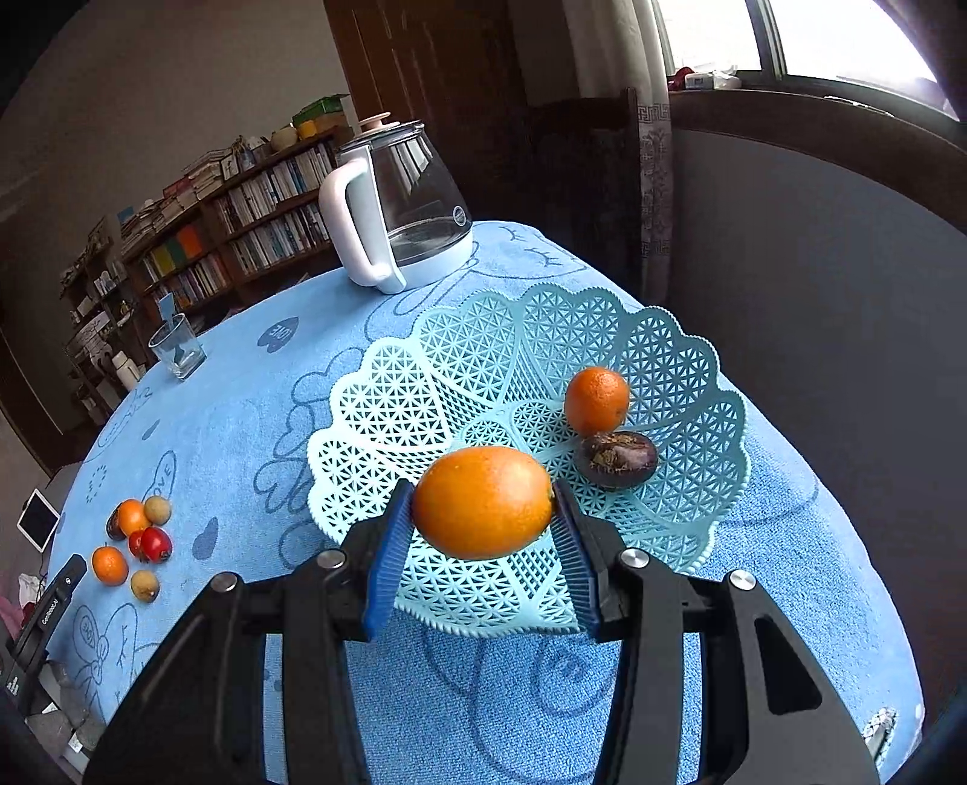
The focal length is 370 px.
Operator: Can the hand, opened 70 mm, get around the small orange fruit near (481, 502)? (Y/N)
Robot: Y
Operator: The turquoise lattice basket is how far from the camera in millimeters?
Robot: 251 mm
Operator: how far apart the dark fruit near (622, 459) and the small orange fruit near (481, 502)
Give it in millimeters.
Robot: 88 mm
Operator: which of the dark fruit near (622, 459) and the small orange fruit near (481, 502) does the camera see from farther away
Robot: The dark fruit
